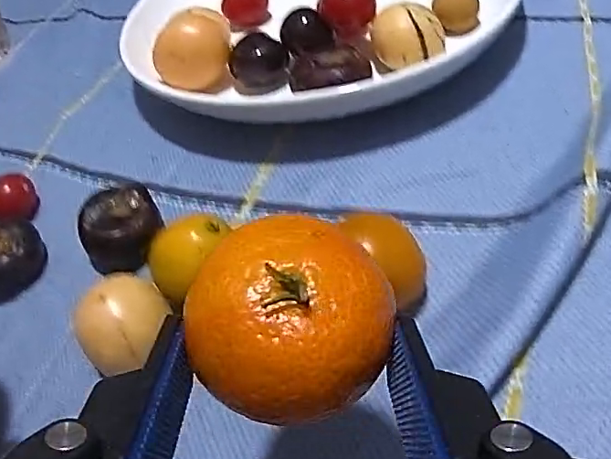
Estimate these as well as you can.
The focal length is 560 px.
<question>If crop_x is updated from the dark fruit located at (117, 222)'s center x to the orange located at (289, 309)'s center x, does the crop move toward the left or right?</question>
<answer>right</answer>
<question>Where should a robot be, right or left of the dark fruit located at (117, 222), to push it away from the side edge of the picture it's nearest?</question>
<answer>left</answer>
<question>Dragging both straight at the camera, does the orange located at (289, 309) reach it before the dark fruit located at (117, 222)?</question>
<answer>yes</answer>
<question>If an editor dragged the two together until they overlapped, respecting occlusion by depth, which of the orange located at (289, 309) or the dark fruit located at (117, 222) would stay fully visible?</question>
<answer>the orange</answer>
